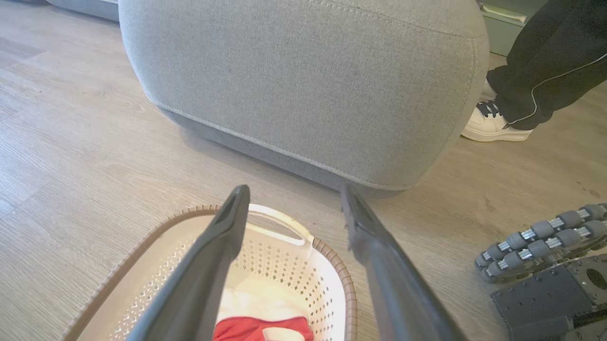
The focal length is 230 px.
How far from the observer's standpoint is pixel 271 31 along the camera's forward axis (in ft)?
0.93

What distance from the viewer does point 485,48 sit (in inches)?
10.40

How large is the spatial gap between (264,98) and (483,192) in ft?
1.88

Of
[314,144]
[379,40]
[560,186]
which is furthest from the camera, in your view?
[560,186]

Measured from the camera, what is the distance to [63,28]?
0.90 meters

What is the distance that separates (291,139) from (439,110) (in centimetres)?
20.9

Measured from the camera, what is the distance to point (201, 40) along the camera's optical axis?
0.32m

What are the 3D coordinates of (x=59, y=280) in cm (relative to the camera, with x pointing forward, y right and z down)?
(33.3, -36.8, 17.7)

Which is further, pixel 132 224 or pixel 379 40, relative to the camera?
pixel 132 224

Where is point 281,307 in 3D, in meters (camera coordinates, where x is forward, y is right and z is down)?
(0.327, -0.028, 0.203)

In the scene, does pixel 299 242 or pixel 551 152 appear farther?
pixel 551 152

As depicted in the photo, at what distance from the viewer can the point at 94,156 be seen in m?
0.50

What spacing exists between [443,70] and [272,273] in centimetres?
34.8

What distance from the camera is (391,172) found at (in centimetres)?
34.9

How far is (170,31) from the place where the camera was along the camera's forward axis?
334 millimetres

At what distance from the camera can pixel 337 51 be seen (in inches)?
10.62

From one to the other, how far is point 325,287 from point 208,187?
31.4 cm

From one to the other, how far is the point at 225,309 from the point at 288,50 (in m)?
0.36

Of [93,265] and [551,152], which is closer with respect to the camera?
[93,265]

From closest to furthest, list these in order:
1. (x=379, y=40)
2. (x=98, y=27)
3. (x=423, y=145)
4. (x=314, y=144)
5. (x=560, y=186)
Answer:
(x=379, y=40), (x=423, y=145), (x=314, y=144), (x=560, y=186), (x=98, y=27)

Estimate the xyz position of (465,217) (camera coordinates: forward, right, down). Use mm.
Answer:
(505, 361, 116)

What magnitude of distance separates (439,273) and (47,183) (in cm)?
76.9

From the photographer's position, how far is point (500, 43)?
111.8 centimetres
